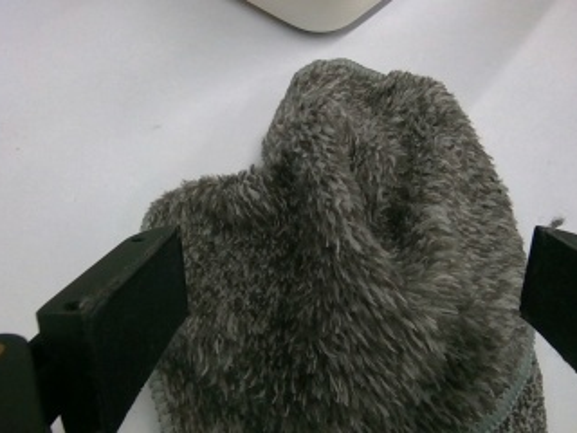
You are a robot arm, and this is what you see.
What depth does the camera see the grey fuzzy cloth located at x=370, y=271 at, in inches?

3.7 inches from the camera.

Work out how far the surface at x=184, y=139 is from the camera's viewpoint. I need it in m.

0.217 meters.

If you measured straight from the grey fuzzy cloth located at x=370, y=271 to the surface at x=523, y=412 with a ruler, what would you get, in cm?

approx 8.2 centimeters

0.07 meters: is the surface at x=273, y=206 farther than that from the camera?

Yep.

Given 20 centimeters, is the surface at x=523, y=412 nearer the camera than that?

Yep.

